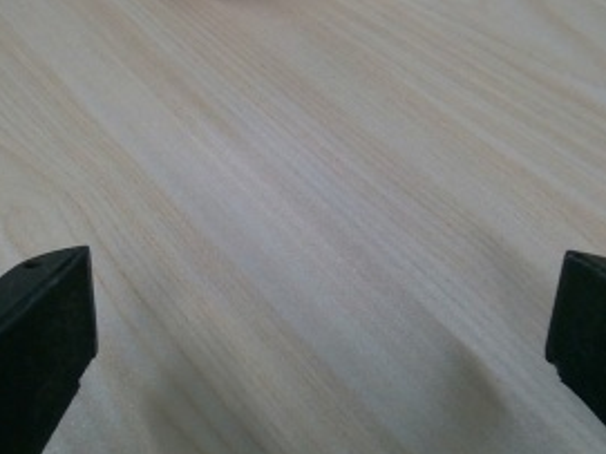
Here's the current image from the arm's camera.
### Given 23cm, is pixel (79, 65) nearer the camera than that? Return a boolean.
true

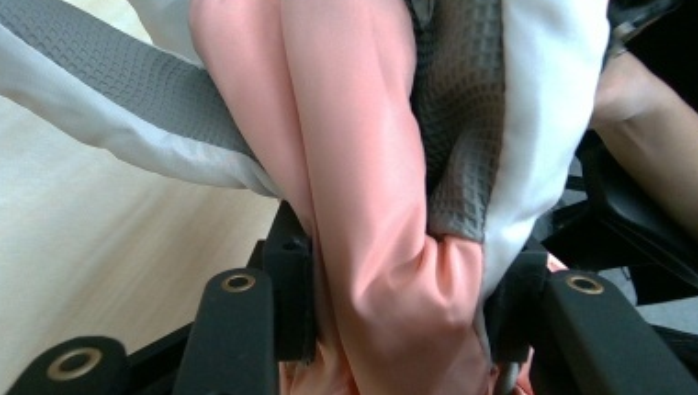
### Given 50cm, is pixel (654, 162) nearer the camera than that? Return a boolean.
true

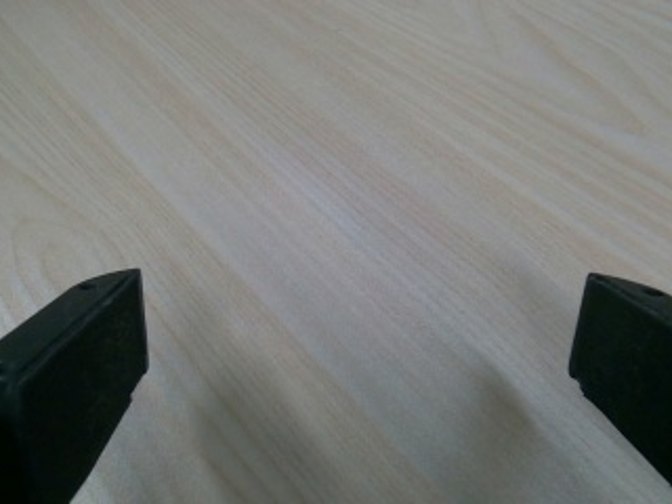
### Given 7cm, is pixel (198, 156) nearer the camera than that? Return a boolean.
false

